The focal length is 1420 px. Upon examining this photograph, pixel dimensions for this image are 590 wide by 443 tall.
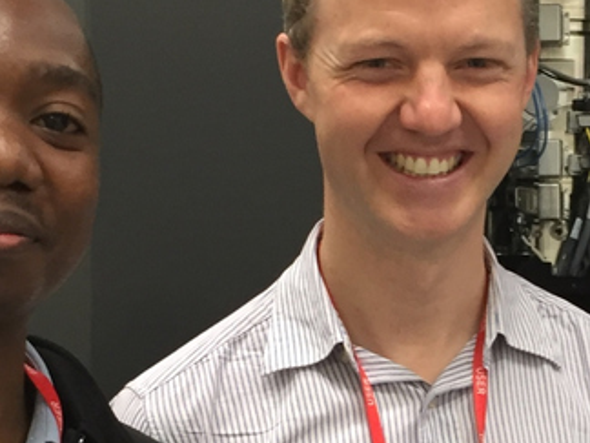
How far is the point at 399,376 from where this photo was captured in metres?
1.32

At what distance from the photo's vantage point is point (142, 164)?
169cm

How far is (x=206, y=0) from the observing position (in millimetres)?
1716

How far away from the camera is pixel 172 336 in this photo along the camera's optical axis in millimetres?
1694

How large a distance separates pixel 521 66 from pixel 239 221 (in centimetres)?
51

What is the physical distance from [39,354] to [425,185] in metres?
0.38

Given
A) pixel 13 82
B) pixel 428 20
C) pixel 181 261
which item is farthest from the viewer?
pixel 181 261

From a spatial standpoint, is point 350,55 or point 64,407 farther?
point 350,55

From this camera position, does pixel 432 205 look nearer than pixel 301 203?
Yes

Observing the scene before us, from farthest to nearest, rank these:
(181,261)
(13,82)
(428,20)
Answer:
(181,261)
(428,20)
(13,82)

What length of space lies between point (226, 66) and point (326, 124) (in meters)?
0.44

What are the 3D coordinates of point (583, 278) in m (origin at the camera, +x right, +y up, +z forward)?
(0.54, -0.11, 2.62)

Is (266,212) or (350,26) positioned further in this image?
(266,212)

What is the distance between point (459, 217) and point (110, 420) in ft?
1.31

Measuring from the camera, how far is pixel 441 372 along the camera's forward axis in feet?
4.41

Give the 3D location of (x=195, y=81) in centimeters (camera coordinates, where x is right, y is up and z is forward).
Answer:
(-12, 17, 171)

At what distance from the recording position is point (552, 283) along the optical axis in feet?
8.43

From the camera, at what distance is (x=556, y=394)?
4.48 feet

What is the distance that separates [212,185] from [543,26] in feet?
3.80

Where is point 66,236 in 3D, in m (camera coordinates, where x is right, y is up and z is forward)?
(-0.16, -0.01, 1.01)

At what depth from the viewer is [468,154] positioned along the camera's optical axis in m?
1.32

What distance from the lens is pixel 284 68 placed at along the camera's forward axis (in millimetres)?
1399

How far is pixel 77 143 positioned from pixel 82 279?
0.65 m
